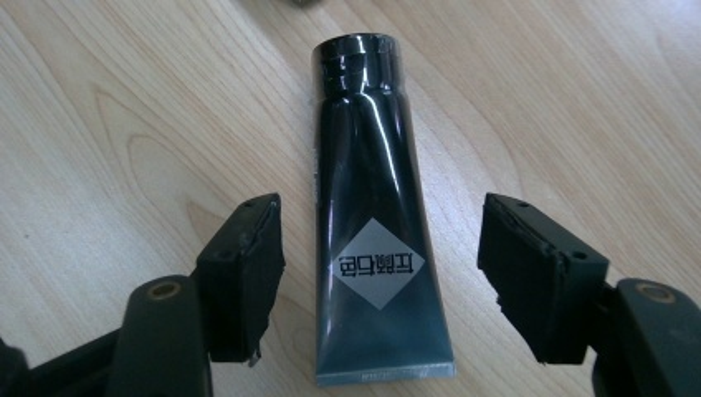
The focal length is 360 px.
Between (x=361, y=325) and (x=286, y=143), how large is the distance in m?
0.089

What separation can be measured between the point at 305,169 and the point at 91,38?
12.2cm

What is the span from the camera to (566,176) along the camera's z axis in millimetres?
173

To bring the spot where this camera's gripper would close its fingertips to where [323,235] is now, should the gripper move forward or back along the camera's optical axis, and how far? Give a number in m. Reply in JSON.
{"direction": "forward", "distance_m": 0.035}

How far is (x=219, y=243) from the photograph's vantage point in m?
0.074

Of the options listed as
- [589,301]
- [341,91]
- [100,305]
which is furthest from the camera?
[100,305]

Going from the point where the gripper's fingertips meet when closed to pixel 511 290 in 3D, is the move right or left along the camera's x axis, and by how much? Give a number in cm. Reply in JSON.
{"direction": "right", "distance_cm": 2.9}

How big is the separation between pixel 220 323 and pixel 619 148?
19.5 cm

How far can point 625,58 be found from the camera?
179 mm

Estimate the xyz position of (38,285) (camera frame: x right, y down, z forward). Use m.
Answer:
(-0.141, 0.040, 0.162)

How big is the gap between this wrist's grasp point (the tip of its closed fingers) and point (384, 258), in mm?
37

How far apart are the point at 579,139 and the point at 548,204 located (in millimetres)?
36

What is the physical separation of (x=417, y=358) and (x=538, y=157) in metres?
0.109

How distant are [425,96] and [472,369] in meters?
0.130

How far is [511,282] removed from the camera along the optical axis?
0.278 ft

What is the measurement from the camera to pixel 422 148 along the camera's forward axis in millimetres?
172

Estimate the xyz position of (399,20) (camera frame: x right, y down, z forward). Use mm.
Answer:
(24, -88, 177)

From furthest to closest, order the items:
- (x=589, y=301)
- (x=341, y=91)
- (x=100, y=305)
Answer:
(x=100, y=305) > (x=341, y=91) > (x=589, y=301)

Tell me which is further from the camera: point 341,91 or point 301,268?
point 301,268

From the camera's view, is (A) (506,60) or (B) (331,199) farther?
(A) (506,60)

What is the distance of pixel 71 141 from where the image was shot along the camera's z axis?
0.552ft

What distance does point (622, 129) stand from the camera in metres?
0.176

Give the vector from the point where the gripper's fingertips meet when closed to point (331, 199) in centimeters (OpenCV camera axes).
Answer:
(-1.6, -0.6, 3.2)

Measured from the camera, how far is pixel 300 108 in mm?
172

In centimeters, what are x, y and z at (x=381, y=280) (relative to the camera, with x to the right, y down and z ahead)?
(1.3, 3.4, 14.7)

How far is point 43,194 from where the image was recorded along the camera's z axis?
166mm

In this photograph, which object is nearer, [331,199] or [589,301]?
[589,301]
